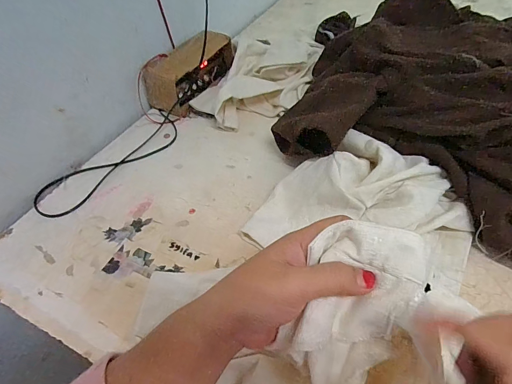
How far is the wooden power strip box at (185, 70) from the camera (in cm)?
62.9
